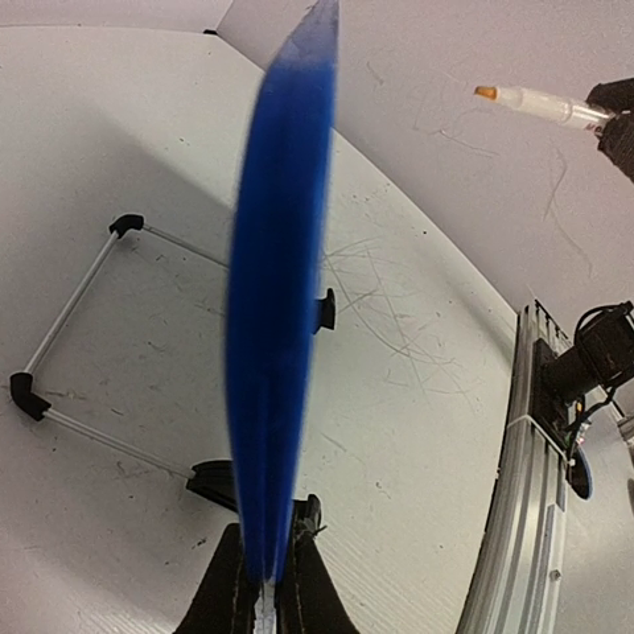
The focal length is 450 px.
Prompt: Give the fingertip-relative position of the marker at (569, 112), gripper frame. Roughly is fine.
Response: right by 4 inches / up by 4 inches / forward by 3 inches

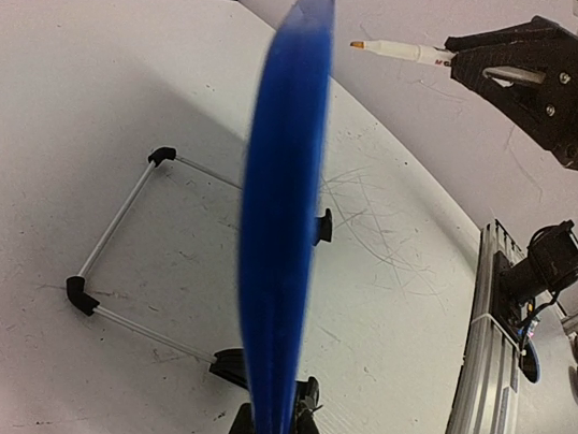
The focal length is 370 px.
Prompt: Give the fingertip-relative position of the marker at (425, 55), gripper frame. Roughly is fine.
Response: right by 3 inches / up by 4 inches / forward by 5 inches

